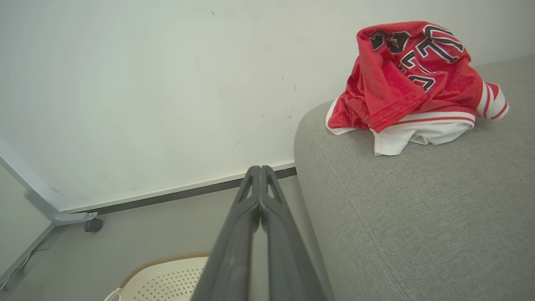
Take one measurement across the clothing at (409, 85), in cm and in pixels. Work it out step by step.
Physical size ~ 17.2 cm
Opposite edges: (394, 23), (424, 144)
Apparent size = sqrt((424 - 394)**2 + (144 - 23)**2) = 125 px
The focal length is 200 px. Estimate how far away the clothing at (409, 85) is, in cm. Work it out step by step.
Distance = focal length * physical size / apparent size = 200 * 17.2 / 125 = 27.5 cm
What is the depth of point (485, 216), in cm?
18.6
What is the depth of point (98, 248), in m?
0.745
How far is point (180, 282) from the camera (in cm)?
51.1
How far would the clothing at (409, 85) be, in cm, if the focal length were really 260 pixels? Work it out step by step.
Distance = focal length * physical size / apparent size = 260 * 17.2 / 125 = 35.8 cm
